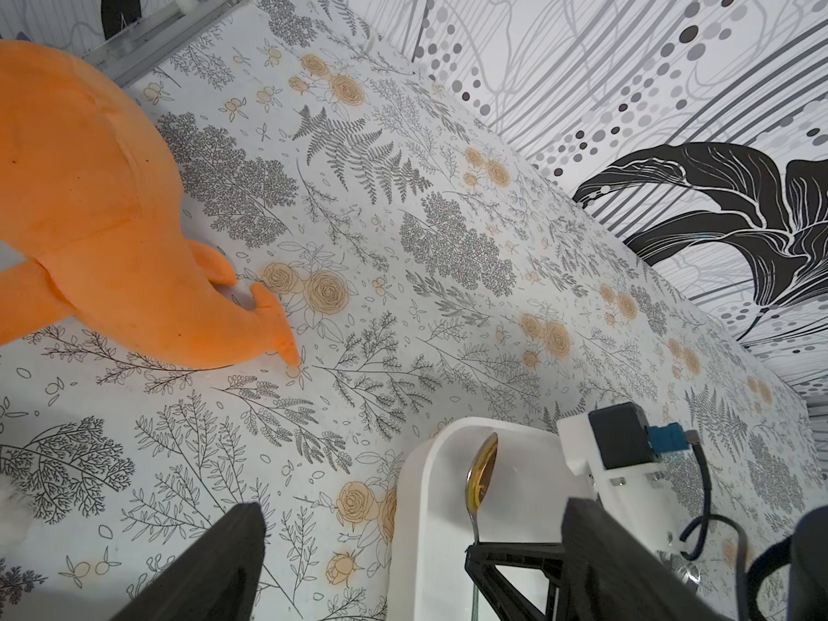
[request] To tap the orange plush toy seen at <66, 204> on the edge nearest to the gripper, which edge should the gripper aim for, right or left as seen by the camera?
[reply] Right.
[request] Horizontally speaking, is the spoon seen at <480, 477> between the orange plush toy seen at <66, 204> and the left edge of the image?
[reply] No.
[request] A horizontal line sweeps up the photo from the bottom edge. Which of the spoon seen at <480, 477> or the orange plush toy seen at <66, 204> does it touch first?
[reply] The spoon.
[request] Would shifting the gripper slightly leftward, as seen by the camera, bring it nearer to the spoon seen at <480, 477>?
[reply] No.
